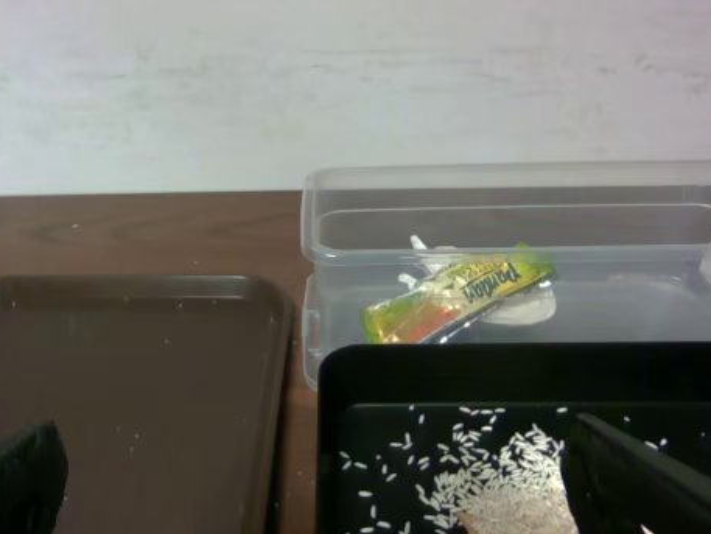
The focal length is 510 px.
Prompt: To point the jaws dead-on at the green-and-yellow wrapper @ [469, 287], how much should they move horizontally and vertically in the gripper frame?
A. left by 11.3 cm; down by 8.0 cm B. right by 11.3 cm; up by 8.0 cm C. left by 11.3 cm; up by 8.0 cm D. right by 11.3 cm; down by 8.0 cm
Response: D. right by 11.3 cm; down by 8.0 cm

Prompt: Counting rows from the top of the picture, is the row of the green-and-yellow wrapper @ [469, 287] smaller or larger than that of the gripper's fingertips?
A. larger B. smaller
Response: B. smaller

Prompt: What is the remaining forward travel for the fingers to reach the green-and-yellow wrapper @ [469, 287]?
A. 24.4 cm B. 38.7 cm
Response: A. 24.4 cm

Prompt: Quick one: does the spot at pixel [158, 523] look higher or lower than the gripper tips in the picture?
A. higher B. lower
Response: B. lower

